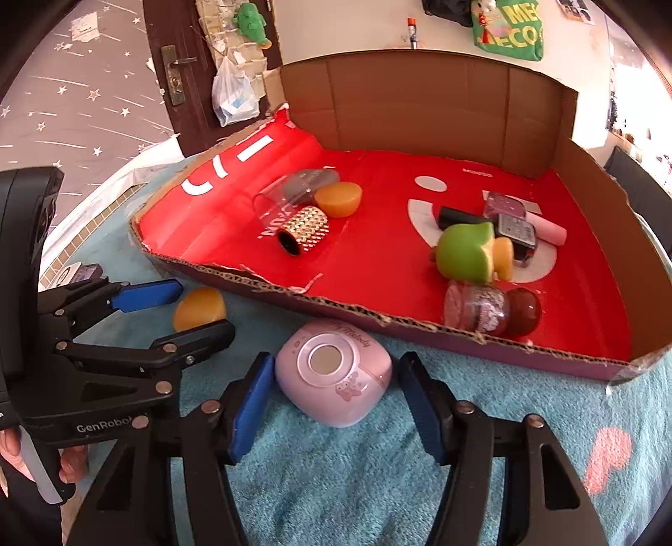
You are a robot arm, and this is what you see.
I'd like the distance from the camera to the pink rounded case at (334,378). approximately 3.9 inches
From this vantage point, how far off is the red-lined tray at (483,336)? approximately 3.2 inches
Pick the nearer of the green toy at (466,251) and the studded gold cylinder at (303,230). the green toy
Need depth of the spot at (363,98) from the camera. approximately 9.6 inches
